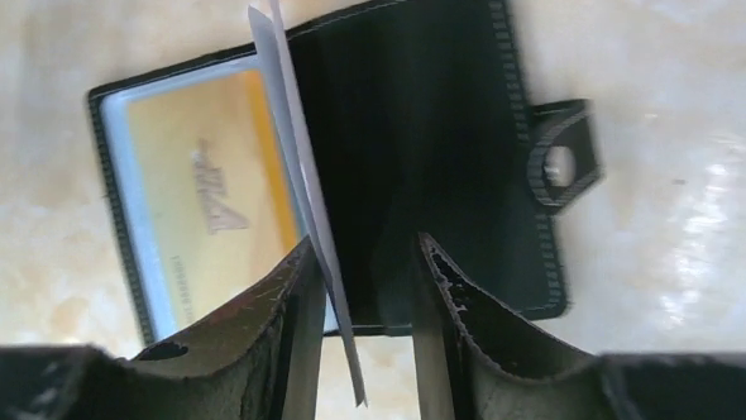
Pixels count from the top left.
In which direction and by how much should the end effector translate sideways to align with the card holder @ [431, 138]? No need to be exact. Right: 0.02 metres
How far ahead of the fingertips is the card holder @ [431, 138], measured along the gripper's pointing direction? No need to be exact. About 0.03 metres
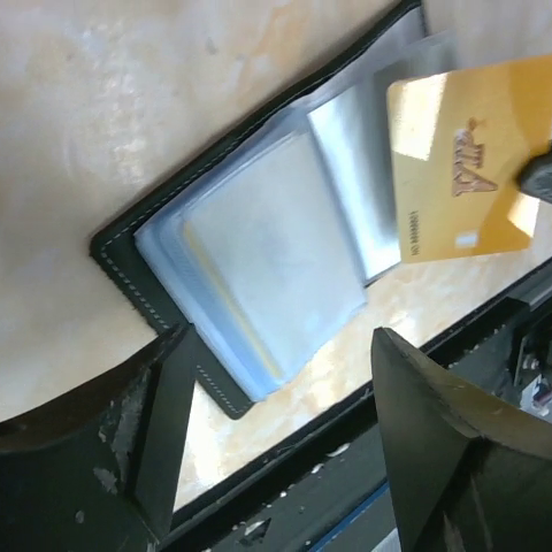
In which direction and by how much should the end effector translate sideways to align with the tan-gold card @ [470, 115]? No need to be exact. Right: 0.06 metres
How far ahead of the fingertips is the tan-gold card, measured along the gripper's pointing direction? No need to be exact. About 0.07 metres
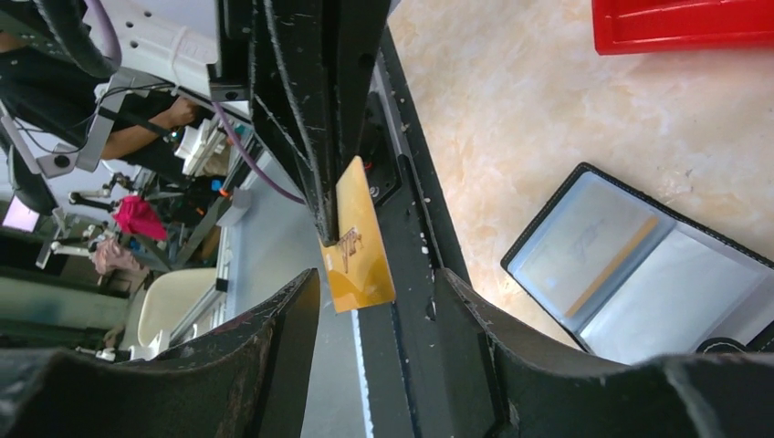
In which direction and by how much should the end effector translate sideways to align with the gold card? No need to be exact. Left: 0.01 metres
